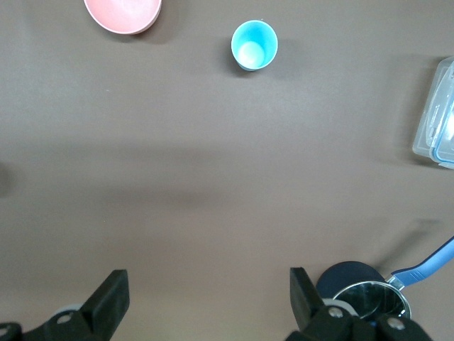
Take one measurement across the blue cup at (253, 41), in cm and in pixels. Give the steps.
True size ≈ 8.2 cm
Edge pixels: (247, 21), (262, 67)
Apparent size = √((262 - 247)² + (67 - 21)²) = 48 px
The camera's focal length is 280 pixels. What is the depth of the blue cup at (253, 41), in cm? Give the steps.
Distance = focal length · true size / apparent size = 280 · 8.2 / 48 = 47.8 cm
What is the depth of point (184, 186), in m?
0.579
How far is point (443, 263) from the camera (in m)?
0.495
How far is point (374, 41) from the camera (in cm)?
51.7
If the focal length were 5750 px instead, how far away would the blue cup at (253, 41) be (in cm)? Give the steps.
Distance = focal length · true size / apparent size = 5750 · 8.2 / 48 = 982.3 cm
